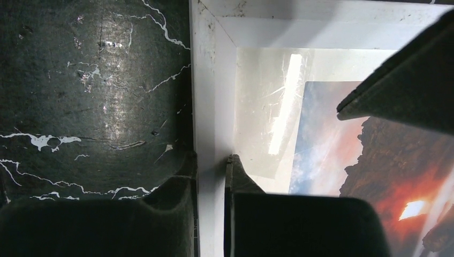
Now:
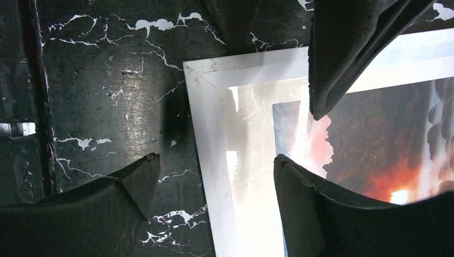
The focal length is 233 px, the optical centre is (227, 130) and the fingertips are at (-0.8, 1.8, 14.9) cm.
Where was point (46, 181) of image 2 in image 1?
out of view
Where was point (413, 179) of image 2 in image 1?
[434, 190]
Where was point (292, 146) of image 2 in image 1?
[316, 141]
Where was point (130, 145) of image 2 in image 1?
[110, 147]
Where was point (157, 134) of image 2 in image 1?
[148, 135]
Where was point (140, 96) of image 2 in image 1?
[125, 82]
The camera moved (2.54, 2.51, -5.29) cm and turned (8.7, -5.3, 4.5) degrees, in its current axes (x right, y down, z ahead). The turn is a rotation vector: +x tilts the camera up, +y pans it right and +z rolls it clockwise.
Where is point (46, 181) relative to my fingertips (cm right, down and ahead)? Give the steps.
In image 1: out of view, so can't triangulate
Estimated depth ≈ 19.9 cm
Right of the camera ≈ -15.7 cm
Down from the camera ≈ 4.4 cm
From the fingertips = (right, down, depth) - fingertips = (-15.7, 4.4, 19.9) - (-0.8, 1.8, 14.9) = (-14.9, 2.6, 5.0) cm
Between the fingers? no
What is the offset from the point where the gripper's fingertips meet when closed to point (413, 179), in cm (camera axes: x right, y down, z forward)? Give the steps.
In image 1: (434, 190)
Lens distortion: small
Corrected for the turn = (434, 190) rotated by (-8.7, 5.3, -4.5) degrees = (495, 217)
Parallax in x = 495 - 413 = 82 px
Pixels from centre = 495 - 227 = 268 px
Depth = (focal length * move right - pixels from centre * move ahead) / parallax = (233 * 2.54 - 268 * (-5.29)) / 82 = (591.82 - (-1417.72)) / 82 = 2009.54 / 82 = 24.5 cm
Right of the camera ≈ 19.9 cm
Down from the camera ≈ 5.2 cm
From the fingertips = (right, down, depth) - fingertips = (19.9, 5.2, 24.5) - (-0.8, 1.8, 14.9) = (20.7, 3.4, 9.6) cm
Between the fingers? no
